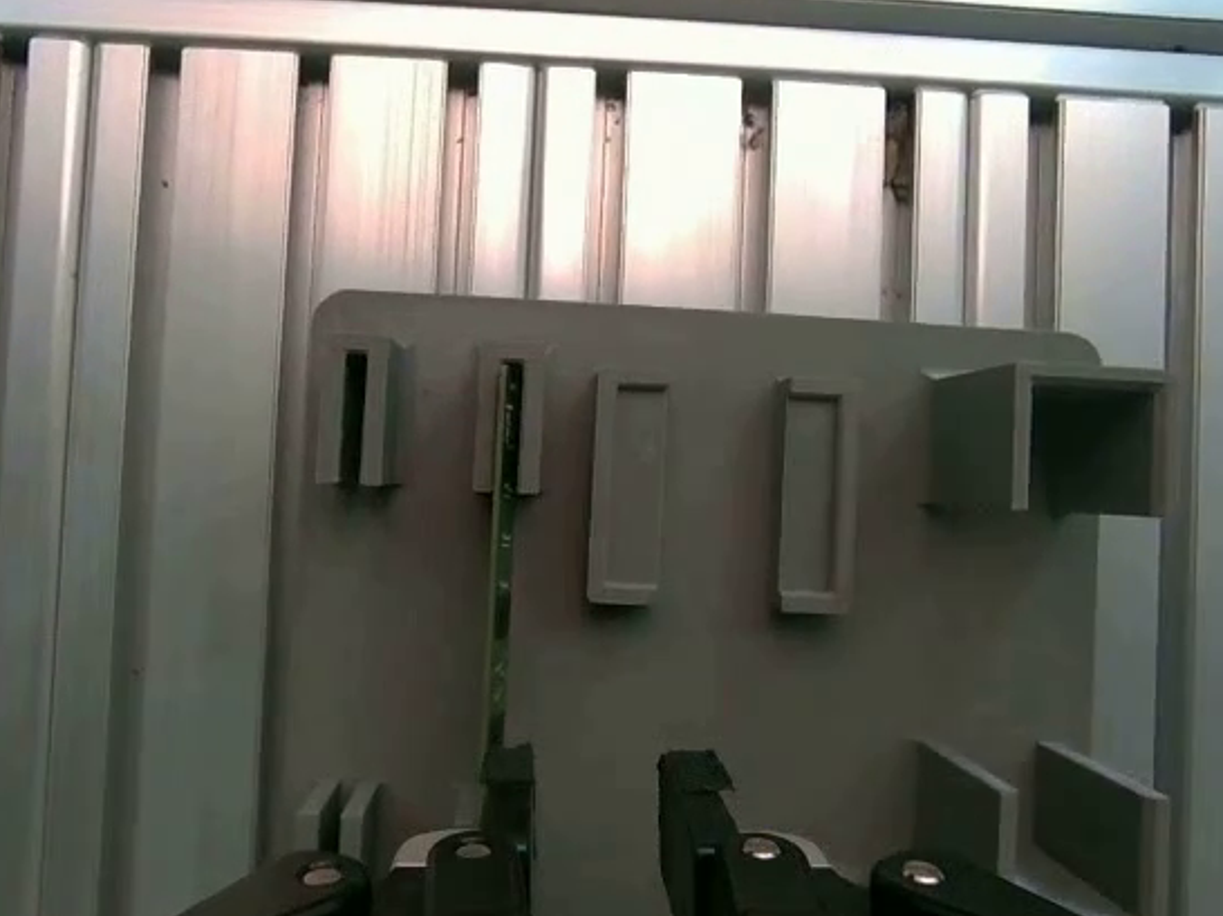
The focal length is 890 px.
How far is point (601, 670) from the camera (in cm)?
22.5
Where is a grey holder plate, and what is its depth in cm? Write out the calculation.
Pixel: (755, 576)
Opposite edges: (280, 618), (1092, 661)
Apparent span = sqrt((1092 - 280)**2 + (661 - 618)**2) = 813 px
Physical span ~ 21.2 cm
Depth = focal length * physical span / apparent span = 890 * 21.2 / 813 = 23.2 cm
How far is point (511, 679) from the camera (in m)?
0.23
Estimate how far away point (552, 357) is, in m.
0.23
